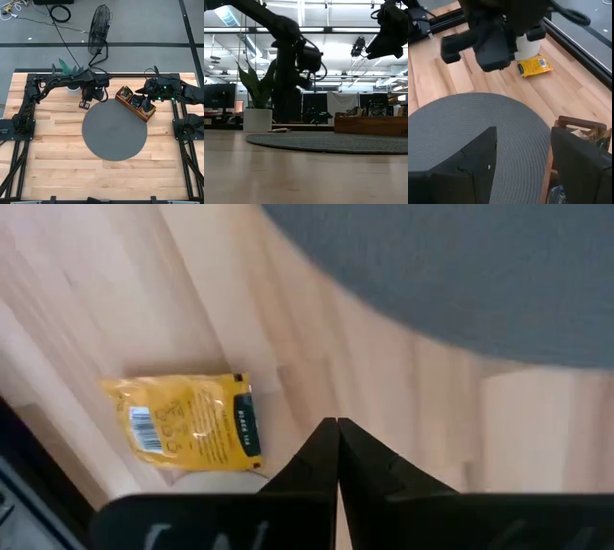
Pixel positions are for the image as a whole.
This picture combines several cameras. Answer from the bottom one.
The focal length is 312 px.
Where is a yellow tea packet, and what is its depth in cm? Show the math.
Position in the image: (187, 420)
Endpoints: (121, 425), (255, 421)
Size in the image = √((255 - 121)² + (425 - 421)²) = 134 px
Physical size ≈ 7.1 cm
Depth = focal length × physical size / size in the image = 312 × 7.1 / 134 = 16.5 cm
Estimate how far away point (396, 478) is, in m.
0.064
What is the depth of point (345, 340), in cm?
14.3
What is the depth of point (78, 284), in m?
0.139
